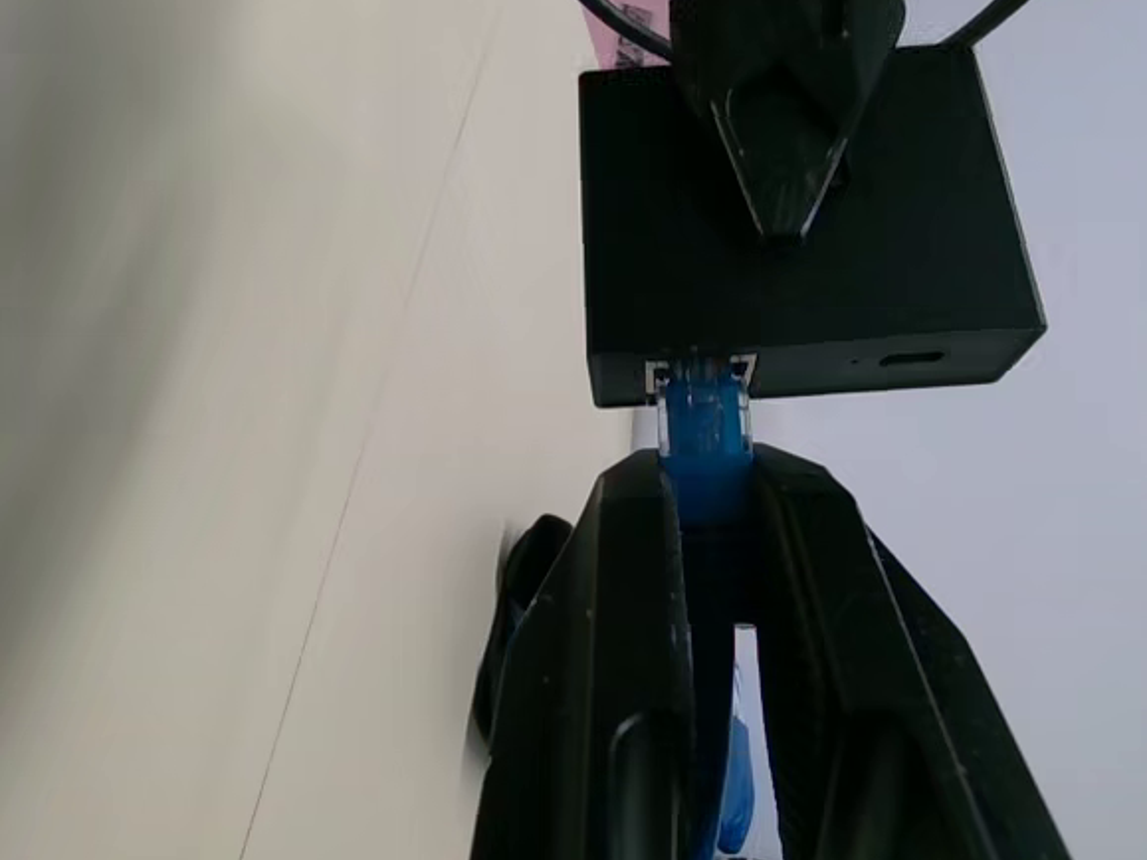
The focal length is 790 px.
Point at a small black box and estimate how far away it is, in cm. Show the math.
Pixel: (904, 292)
Opposite edges: (584, 240), (1013, 211)
Span in pixels = √((1013 − 584)² + (240 − 211)²) = 430 px
True span ≈ 5.7 cm
Distance = focal length × true span / span in pixels = 790 × 5.7 / 430 = 10.5 cm
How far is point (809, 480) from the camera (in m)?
0.08
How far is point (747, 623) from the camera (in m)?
0.09
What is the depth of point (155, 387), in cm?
21.4
